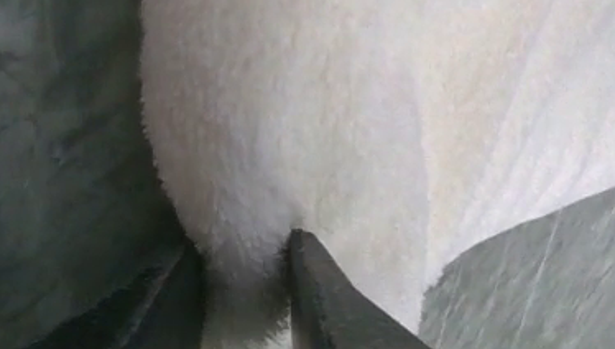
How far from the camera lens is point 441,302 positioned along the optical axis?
253mm

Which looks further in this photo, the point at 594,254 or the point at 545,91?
the point at 594,254

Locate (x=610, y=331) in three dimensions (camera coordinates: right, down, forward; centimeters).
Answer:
(18.4, 9.6, 44.2)

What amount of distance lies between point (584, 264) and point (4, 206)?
30.6 cm

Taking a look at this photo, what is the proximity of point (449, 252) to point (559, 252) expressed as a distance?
129 mm

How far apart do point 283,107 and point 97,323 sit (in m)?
0.064

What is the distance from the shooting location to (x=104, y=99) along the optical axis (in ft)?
0.403

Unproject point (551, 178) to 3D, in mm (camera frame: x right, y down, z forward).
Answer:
(87, 1, 257)

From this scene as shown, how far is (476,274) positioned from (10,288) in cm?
18.4

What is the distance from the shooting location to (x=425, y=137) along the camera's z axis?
0.182 m

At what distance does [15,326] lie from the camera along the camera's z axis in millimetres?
127

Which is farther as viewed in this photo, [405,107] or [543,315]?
[543,315]

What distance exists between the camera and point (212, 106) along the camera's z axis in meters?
0.132

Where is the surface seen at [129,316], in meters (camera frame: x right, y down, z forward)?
(-0.024, 0.019, 0.094)

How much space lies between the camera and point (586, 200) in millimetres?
325

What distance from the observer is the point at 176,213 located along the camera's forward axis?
0.146 m

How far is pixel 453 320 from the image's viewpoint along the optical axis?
0.264m

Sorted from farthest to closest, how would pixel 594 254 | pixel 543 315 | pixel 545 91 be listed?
pixel 594 254 > pixel 543 315 > pixel 545 91

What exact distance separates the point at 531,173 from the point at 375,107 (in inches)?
3.88

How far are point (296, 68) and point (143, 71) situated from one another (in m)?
0.031

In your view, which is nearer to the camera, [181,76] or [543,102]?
[181,76]

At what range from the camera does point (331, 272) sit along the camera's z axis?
0.116 metres

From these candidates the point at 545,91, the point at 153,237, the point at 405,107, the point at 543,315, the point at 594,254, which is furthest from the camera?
the point at 594,254
